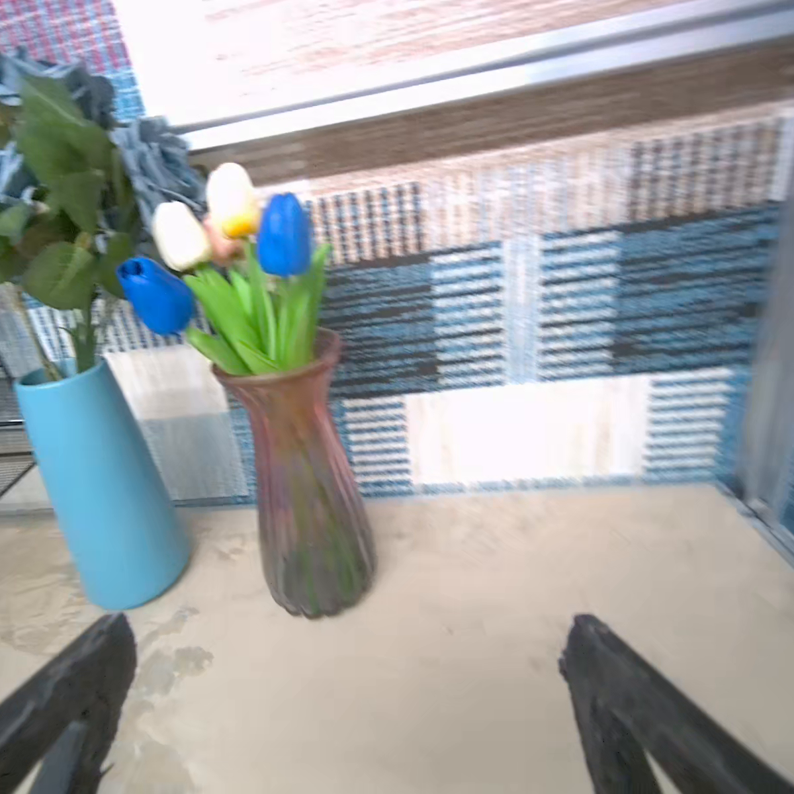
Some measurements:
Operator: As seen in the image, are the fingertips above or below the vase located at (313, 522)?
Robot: Below.
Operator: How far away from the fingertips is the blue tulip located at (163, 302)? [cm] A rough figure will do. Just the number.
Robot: 22
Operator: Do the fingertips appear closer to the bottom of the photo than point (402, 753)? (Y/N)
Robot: N.
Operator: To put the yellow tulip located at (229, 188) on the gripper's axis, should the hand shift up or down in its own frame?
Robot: up
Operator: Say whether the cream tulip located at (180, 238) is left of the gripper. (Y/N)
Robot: Y.
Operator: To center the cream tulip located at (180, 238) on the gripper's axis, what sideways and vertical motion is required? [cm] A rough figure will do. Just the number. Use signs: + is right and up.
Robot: [-11, 4]
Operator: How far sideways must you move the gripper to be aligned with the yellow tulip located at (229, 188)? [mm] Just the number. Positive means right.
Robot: -74
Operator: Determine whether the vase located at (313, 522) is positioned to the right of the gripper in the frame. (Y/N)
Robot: N.
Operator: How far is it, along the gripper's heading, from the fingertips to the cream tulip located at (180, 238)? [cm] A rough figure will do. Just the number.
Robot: 26
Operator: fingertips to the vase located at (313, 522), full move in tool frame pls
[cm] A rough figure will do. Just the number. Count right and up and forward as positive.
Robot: [-2, -16, 21]
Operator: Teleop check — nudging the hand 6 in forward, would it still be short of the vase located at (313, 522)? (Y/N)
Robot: Y.
